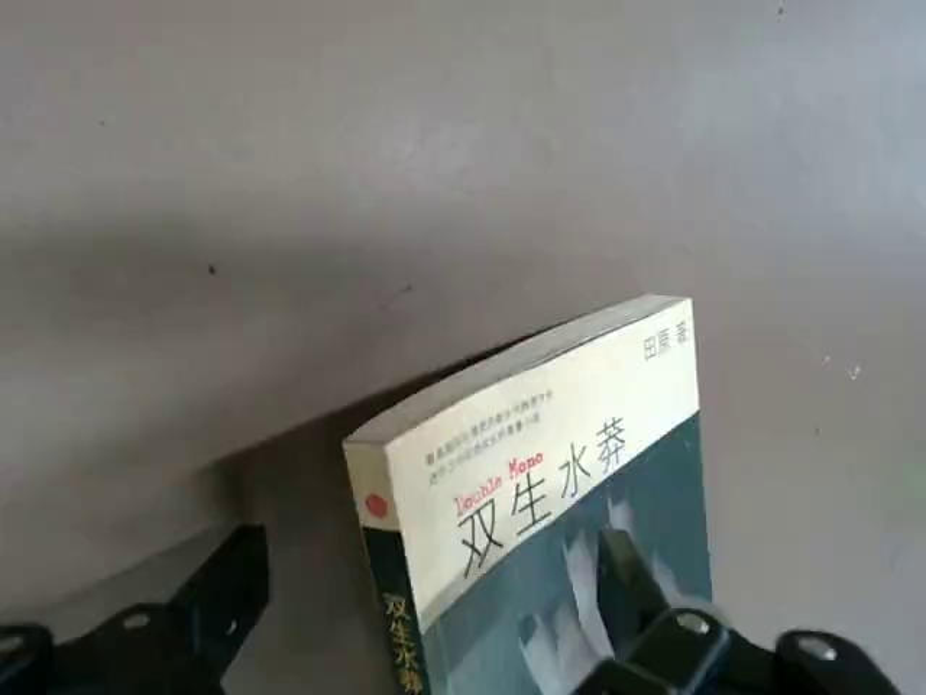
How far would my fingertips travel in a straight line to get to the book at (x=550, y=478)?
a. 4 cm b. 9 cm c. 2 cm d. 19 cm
a.
